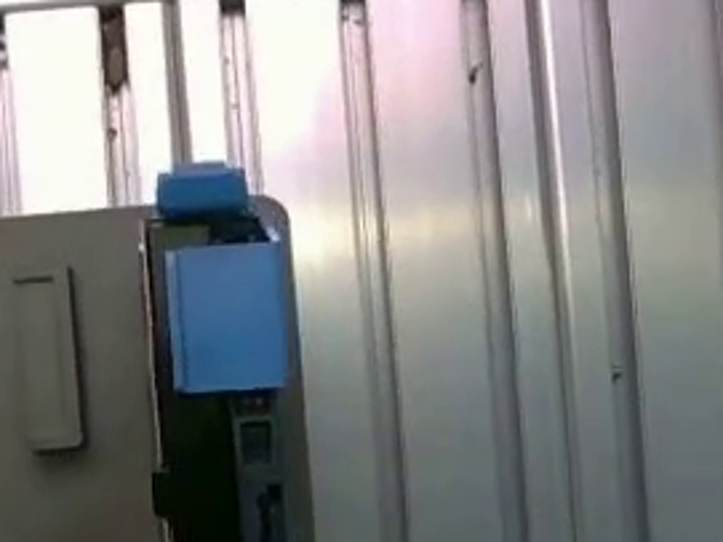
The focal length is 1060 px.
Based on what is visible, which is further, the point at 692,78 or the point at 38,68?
the point at 692,78

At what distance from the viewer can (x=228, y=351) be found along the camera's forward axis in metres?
0.188

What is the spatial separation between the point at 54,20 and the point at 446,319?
0.536 ft

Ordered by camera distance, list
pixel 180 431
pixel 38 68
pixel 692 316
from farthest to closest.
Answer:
pixel 692 316, pixel 38 68, pixel 180 431

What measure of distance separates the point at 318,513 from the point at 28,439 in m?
0.098

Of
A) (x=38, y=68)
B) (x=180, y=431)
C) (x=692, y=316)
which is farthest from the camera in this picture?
(x=692, y=316)

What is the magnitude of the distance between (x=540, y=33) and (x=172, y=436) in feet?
0.765

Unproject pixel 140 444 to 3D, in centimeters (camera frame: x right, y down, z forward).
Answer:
(-7.0, 5.5, 33.0)

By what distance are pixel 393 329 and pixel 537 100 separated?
0.091m

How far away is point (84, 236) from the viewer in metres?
0.334

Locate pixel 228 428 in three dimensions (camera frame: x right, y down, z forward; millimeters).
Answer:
(-24, 29, 191)

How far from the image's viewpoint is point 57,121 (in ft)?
1.138

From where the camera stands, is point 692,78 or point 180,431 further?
point 692,78

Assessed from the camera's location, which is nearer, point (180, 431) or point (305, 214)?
point (180, 431)

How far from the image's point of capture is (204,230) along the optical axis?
7.51 inches

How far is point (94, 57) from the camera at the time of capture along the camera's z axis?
35.0 cm

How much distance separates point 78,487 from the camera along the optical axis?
326mm

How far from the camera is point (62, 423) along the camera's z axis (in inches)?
12.53

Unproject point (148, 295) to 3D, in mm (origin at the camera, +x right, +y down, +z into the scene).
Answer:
(-39, 4, 191)

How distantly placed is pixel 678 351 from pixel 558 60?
104mm

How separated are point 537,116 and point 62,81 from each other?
15.8cm

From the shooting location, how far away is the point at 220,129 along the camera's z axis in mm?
354

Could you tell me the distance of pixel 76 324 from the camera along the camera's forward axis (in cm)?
32.9
